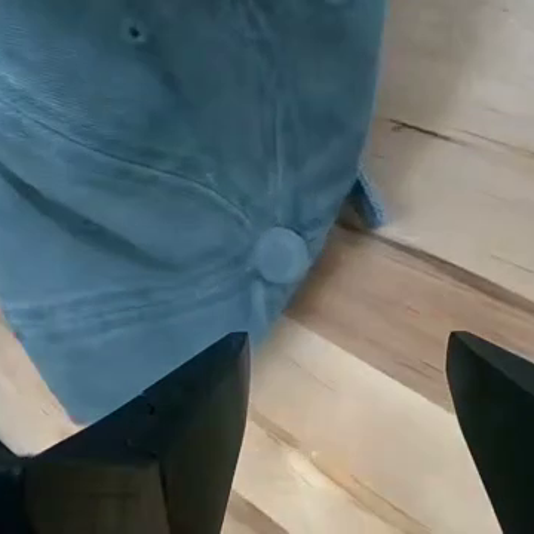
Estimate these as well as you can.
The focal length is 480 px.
### If this image loads line by line from the bottom up, which of the blue hat located at [141, 128] or the top button located at [282, 258] appears on screen first?
A) the blue hat
B) the top button
B

### Does a push to the right in the image carry the top button located at [282, 258] away from or toward the blue hat located at [141, 128]?
A) toward
B) away from
B

### In the camera's view, which direction should the gripper travel to reach the blue hat located at [141, 128], right or left?
A) left
B) right
A

